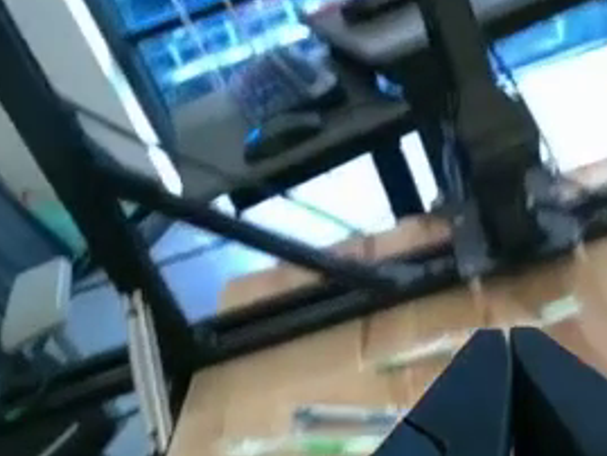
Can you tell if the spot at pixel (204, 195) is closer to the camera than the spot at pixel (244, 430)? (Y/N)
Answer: N
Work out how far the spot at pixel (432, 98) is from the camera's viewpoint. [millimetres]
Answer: 1091
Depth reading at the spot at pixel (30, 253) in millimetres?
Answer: 3300
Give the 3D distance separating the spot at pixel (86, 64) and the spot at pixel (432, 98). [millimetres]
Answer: 2784
